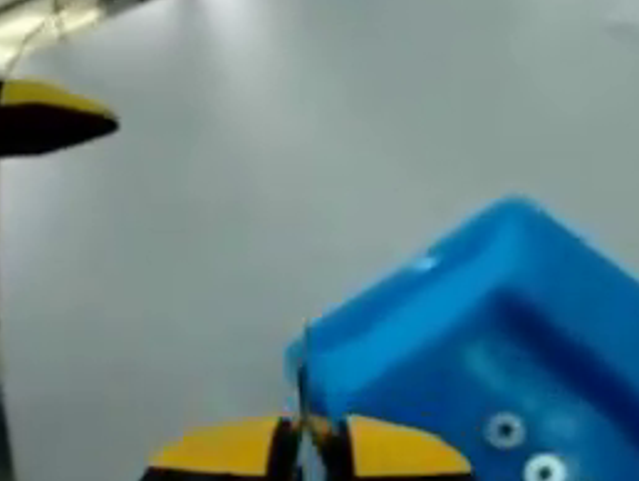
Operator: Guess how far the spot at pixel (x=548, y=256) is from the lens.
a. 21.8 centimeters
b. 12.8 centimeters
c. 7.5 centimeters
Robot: a. 21.8 centimeters
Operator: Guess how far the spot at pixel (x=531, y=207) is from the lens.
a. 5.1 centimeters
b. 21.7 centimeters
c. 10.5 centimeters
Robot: b. 21.7 centimeters
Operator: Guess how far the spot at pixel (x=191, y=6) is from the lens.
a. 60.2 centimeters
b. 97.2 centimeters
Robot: a. 60.2 centimeters
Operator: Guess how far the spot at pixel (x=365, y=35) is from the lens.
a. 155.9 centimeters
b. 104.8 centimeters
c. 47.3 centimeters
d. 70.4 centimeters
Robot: c. 47.3 centimeters
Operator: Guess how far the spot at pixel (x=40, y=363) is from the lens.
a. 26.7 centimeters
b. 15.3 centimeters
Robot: a. 26.7 centimeters
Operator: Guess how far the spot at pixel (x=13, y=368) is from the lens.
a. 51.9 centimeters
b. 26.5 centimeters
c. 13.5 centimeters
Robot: b. 26.5 centimeters
